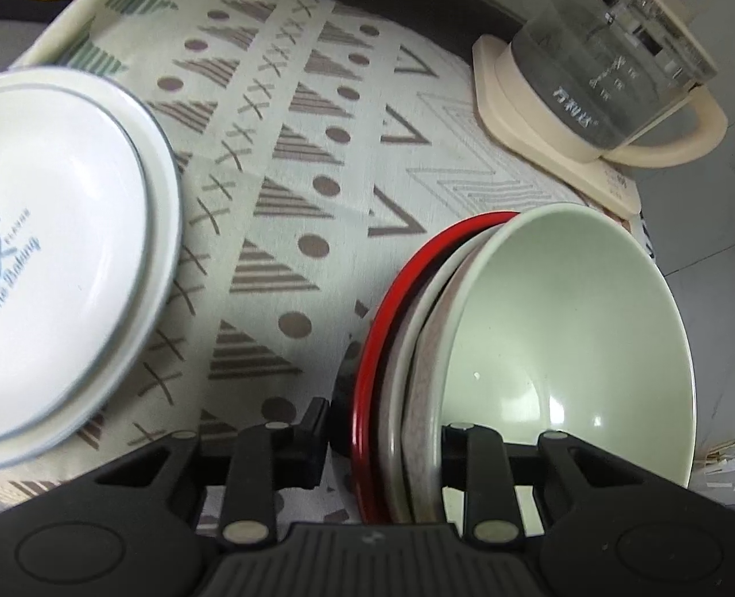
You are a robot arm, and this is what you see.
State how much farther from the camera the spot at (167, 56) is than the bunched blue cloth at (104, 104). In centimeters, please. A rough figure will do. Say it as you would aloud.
not visible

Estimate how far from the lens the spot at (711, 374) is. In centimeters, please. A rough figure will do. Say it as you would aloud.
seventy-two centimetres

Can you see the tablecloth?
yes

